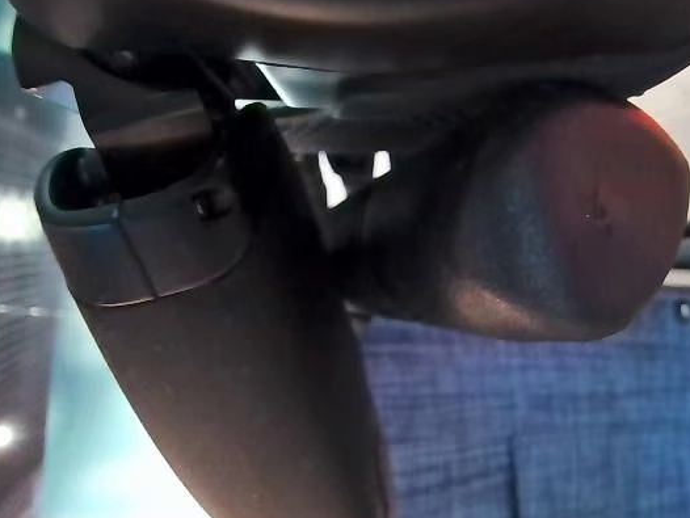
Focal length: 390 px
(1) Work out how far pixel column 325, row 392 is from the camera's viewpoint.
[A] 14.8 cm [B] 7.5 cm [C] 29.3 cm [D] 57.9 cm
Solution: B
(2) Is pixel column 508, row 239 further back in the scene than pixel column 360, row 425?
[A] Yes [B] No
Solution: B
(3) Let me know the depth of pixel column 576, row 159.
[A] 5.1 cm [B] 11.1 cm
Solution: A
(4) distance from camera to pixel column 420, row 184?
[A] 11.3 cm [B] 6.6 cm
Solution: B
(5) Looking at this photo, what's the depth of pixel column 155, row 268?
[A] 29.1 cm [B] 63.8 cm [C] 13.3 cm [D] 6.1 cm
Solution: D
